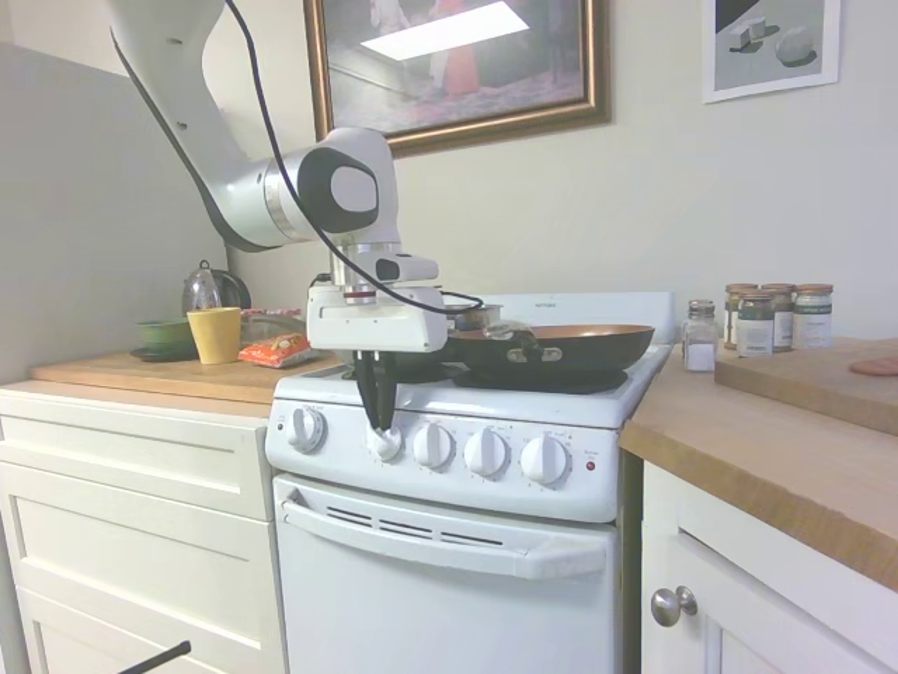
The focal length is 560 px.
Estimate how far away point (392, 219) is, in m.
0.645
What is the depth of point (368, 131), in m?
0.621
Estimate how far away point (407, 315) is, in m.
0.622
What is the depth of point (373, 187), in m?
0.592
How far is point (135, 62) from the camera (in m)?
0.484
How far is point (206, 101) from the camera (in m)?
0.554
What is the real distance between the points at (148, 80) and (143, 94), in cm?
2.7
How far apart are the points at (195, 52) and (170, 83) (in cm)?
3.6
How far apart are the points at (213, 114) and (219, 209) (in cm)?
9.4
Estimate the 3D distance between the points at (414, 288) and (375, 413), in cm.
17.1
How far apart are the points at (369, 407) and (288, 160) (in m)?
0.300
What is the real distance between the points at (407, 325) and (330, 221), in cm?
14.4
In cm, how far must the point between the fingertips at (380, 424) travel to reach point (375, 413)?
2.1
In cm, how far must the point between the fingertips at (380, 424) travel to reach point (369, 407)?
2.7
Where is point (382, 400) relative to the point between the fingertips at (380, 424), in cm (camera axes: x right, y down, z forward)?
0.4, -3.2, -2.0
